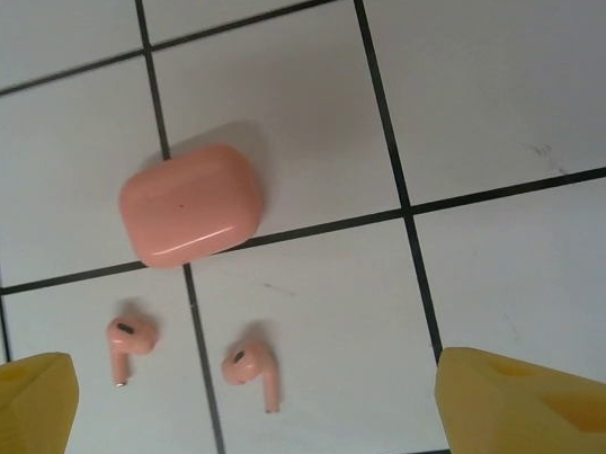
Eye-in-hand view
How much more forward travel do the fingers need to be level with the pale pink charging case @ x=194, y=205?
4 inches
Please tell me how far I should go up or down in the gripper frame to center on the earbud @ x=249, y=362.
Down 3 inches
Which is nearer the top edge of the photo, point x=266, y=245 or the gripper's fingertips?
Point x=266, y=245
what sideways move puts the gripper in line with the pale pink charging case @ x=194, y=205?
1 inch to the left
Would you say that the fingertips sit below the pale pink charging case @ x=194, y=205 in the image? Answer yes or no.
Yes
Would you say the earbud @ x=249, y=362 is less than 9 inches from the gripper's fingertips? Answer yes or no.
Yes
